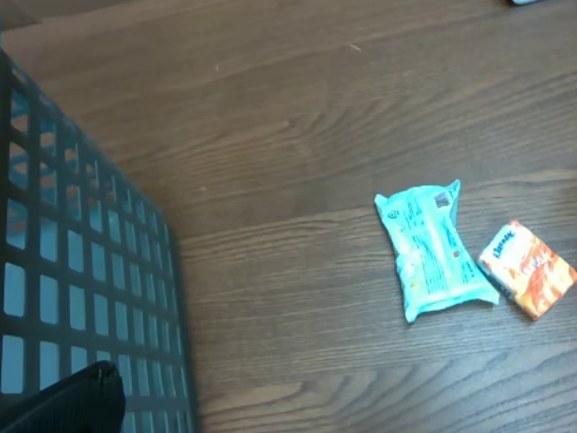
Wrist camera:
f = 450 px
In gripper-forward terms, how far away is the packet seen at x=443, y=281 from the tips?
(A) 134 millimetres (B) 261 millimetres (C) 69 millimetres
B
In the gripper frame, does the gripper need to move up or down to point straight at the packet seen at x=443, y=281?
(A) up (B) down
B
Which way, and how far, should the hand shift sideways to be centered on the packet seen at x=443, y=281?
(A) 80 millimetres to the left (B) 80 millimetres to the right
B
